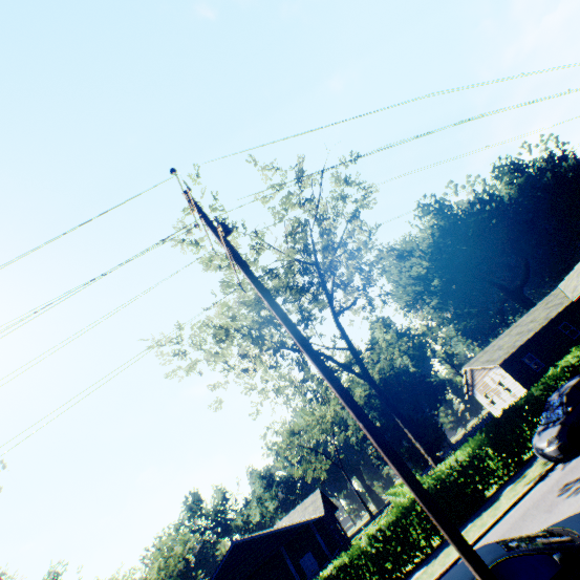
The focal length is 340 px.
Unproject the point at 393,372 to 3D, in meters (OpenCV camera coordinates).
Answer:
(18.06, 14.51, 57.68)

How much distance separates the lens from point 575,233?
2271 inches

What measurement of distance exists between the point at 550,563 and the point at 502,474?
13858mm

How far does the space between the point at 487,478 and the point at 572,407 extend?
19.9 feet

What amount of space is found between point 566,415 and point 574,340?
2407 cm

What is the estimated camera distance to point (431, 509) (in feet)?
15.8

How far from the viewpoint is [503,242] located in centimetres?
5403

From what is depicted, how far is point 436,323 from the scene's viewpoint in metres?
62.0

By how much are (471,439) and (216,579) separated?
1981 centimetres

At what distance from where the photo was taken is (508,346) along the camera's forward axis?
31.7 meters

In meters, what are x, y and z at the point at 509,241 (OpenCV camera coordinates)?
(36.19, -7.91, 54.18)

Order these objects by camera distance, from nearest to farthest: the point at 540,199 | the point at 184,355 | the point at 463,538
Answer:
1. the point at 463,538
2. the point at 184,355
3. the point at 540,199

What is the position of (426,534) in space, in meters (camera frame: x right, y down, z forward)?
(6.25, 11.23, 15.07)

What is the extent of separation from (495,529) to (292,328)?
11646mm

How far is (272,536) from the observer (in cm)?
2358

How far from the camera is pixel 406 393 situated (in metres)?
55.3

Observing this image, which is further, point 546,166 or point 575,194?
point 546,166

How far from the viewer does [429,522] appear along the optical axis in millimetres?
15348

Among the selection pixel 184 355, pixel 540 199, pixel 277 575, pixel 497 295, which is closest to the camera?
pixel 184 355

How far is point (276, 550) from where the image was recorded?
75.8 feet

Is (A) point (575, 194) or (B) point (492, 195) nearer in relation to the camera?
(A) point (575, 194)

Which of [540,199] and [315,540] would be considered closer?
[315,540]

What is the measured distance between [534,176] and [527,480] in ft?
261
